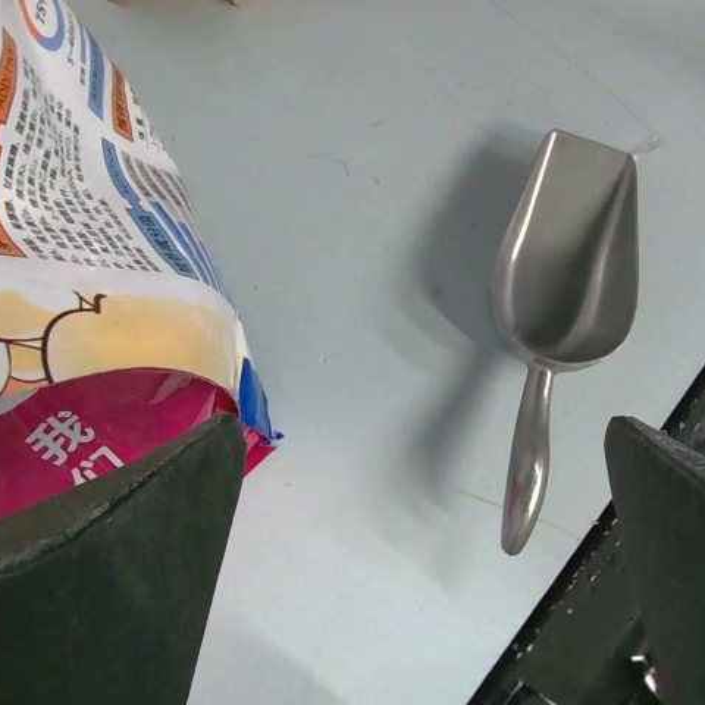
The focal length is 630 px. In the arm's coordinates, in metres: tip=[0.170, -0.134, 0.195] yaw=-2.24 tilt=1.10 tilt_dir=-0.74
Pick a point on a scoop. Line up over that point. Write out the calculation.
Scoop: at (564, 272)
Where the gripper would land: (374, 463)
Gap right in the image ≈ 0.110 m
Gap up in the image ≈ 0.110 m
Image right, in the arm's axes = (cos(yaw), sin(yaw)) = (cos(-2.24), sin(-2.24)) = (-0.620, -0.784)
Image up, in the arm's axes = (-sin(yaw), cos(yaw)) = (0.784, -0.620)
Move = gap right × image right + gap up × image up = 0.110 × (-0.620, -0.784) + 0.110 × (0.784, -0.620) = (0.018, -0.154) m
New position = tip + move = (0.170, -0.134) + (0.018, -0.154) = (0.188, -0.288) m
Distance to move = √(0.018² + (-0.154)²) = 0.155 m
Already lined up (within 0.02 m)? 0.155 ≥ 0.02, so no
